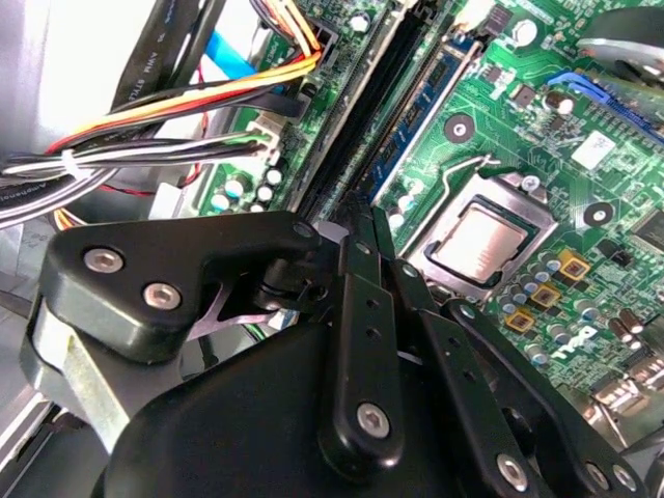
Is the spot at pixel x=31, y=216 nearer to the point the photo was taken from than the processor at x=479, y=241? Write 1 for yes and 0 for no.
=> 1
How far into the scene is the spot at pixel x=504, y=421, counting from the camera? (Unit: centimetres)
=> approx. 7.8 centimetres
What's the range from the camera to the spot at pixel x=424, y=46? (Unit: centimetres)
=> approx. 14.7 centimetres
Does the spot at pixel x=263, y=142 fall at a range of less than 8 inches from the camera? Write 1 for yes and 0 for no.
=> 1
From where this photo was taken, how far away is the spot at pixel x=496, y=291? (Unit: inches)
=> approx. 7.8 inches
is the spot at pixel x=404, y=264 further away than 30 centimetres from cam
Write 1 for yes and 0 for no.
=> 0
